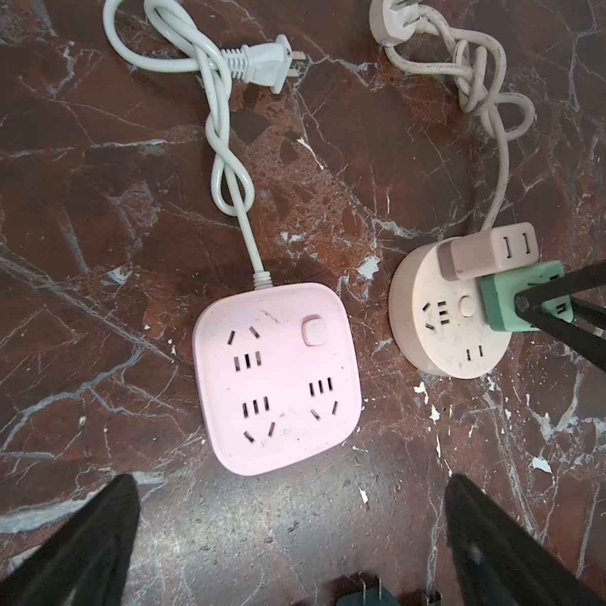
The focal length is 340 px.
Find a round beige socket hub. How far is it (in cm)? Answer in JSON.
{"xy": [445, 337], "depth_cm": 24.9}
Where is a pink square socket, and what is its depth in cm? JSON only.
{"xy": [277, 375], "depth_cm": 20.2}
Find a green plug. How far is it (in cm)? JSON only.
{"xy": [503, 285], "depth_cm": 23.9}
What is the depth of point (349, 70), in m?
0.270
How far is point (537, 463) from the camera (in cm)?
31.4
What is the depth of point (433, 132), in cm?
29.7
